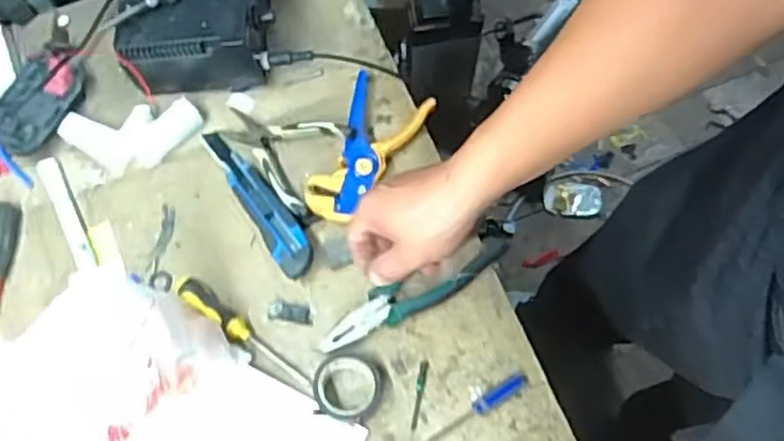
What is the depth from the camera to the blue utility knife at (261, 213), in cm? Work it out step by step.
Opposite edges: (215, 132), (302, 276)
Real size across the view ≈ 17.1 cm
Size in pixels = √((302 − 215)² + (276 − 132)²) = 168 px
Focal length ≈ 690 px
Distance from the camera = focal length × real size / size in pixels = 690 × 17.1 / 168 = 70.2 cm
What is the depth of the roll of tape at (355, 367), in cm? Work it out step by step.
Opposite edges: (312, 386), (382, 386)
Real size across the view ≈ 6.5 cm
Size in pixels = 382 − 312 = 70 px
Distance from the camera = focal length × real size / size in pixels = 690 × 6.5 / 70 = 64.1 cm
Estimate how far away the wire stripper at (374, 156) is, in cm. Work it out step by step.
Opposite edges: (370, 76), (308, 207)
Real size across the view ≈ 15.0 cm
Size in pixels = √((370 − 308)² + (207 − 76)²) = 145 px
Distance from the camera = focal length × real size / size in pixels = 690 × 15.0 / 145 = 71.4 cm
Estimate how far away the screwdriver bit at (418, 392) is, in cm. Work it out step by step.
Opposite edges: (426, 359), (411, 432)
Real size across the view ≈ 7.0 cm
Size in pixels = √((426 − 411)² + (432 − 359)²) = 75 px
Distance from the camera = focal length × real size / size in pixels = 690 × 7.0 / 75 = 64.4 cm
